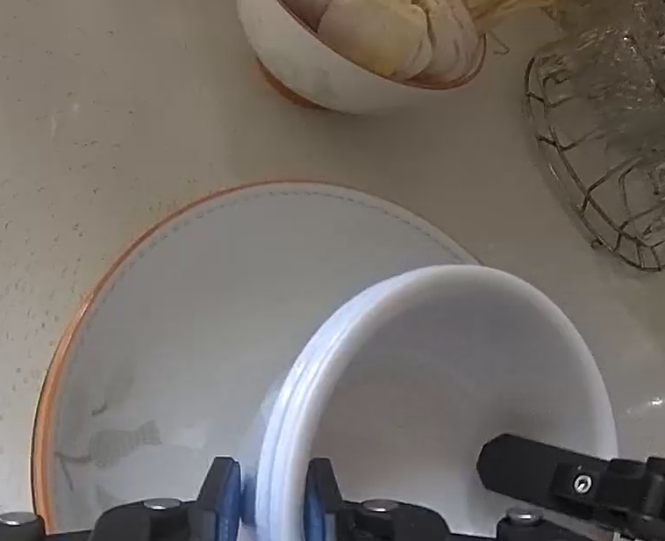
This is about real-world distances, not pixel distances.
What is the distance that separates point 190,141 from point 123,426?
5.12 inches

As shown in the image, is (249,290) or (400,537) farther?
(249,290)

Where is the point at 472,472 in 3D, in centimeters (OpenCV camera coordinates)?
(4.5, 6.2, 19.6)

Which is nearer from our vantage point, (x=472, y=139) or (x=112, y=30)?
(x=112, y=30)

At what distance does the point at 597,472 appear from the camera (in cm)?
16.1

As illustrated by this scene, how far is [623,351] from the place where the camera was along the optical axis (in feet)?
1.19

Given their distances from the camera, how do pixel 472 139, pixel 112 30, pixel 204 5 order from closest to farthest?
pixel 112 30
pixel 204 5
pixel 472 139

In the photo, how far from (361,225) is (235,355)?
6.1cm

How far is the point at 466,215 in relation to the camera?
1.085ft

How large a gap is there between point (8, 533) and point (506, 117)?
0.36 meters

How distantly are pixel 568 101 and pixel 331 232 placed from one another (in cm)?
23.3

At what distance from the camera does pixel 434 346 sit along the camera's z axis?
0.18 metres

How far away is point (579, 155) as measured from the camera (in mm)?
385

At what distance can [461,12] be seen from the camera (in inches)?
8.97

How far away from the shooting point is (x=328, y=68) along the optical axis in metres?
0.24

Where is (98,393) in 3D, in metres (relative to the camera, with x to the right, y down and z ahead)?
(-0.064, 0.034, 0.171)

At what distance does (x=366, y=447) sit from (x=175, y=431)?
0.06 metres

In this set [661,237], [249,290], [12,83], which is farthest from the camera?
[661,237]

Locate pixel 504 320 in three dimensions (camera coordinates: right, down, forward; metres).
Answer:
(0.048, 0.013, 0.177)

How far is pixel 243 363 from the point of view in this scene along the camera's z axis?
0.21 meters

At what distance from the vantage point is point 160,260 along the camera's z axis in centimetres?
18.4

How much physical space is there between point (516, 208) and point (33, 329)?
257mm

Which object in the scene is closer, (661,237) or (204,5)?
(204,5)
